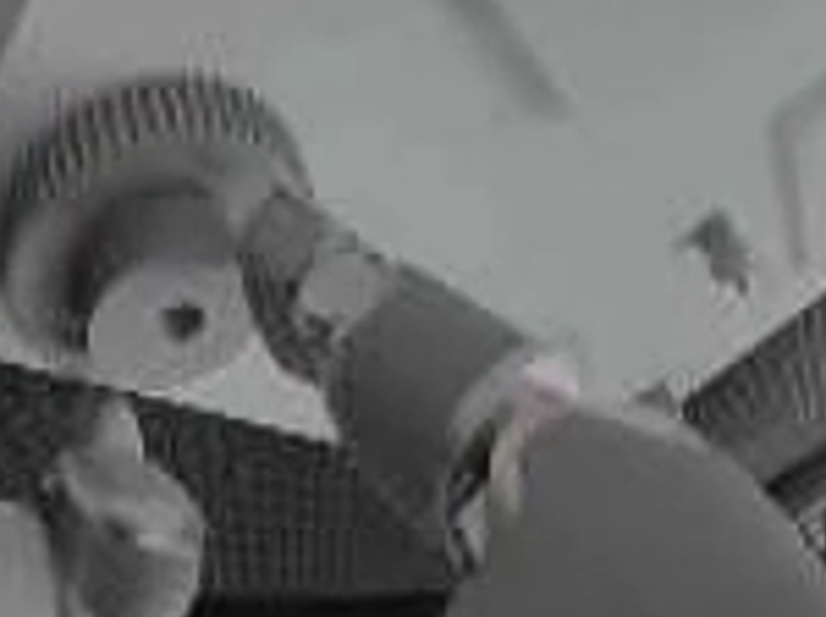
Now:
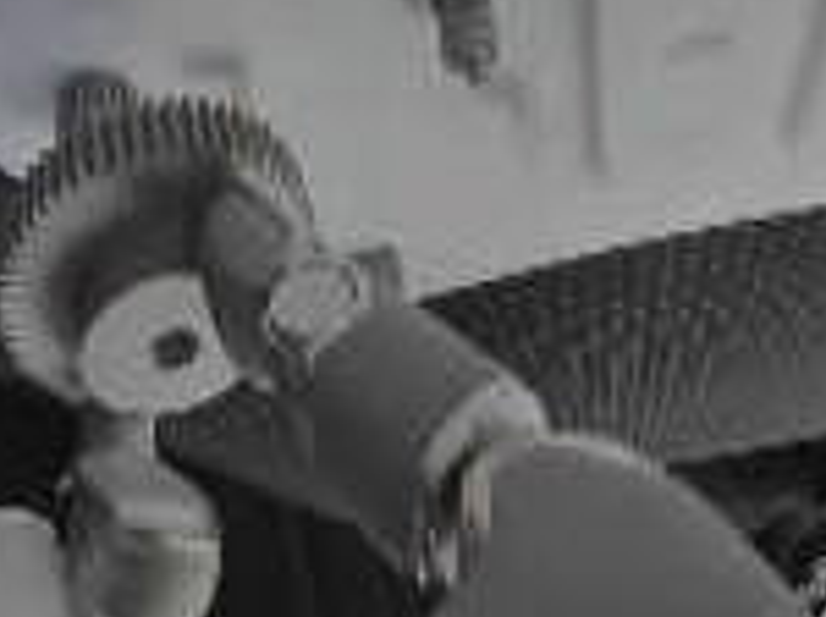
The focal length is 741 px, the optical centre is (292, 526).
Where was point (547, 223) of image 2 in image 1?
[772, 307]
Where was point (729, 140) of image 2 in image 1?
out of view
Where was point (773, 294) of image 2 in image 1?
out of view
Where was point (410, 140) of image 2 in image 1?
[680, 312]
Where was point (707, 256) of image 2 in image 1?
out of view
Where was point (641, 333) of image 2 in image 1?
out of view
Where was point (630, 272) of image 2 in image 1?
out of view
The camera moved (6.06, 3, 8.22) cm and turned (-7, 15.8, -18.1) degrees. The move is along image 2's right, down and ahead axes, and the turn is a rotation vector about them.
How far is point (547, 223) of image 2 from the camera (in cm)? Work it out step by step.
In image 1: (772, 307)
Lens distortion: too large to triangulate
Depth by eye ≈ 25.4 cm
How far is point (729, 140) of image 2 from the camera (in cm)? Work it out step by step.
In image 1: out of view, so can't triangulate
Depth by eye ≈ 19.9 cm
